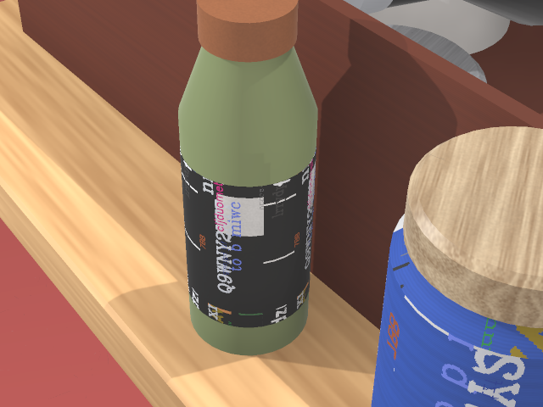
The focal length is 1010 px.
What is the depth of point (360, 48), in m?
0.317
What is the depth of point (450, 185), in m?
0.227
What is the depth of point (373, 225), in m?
0.352
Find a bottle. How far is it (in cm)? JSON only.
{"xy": [248, 176], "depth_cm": 31.3}
